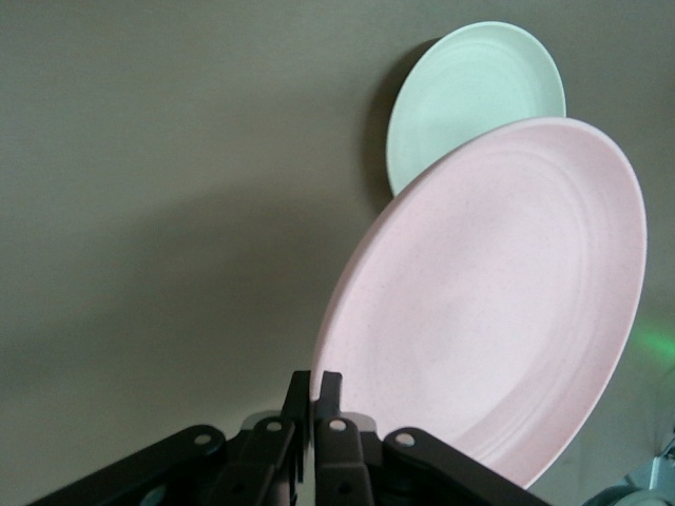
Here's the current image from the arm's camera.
> Of the spot at pixel (560, 341) and the spot at pixel (317, 421), which has the smaller depth?
the spot at pixel (317, 421)
> Quick one: depth of the spot at pixel (54, 438)? Round it.
approximately 0.33 m
> The spot at pixel (560, 341) from the spot at pixel (133, 348), distance? Round it.
approximately 0.31 m
> Would the spot at pixel (46, 465) be more than 0.5 m from the camera in this shot?
no
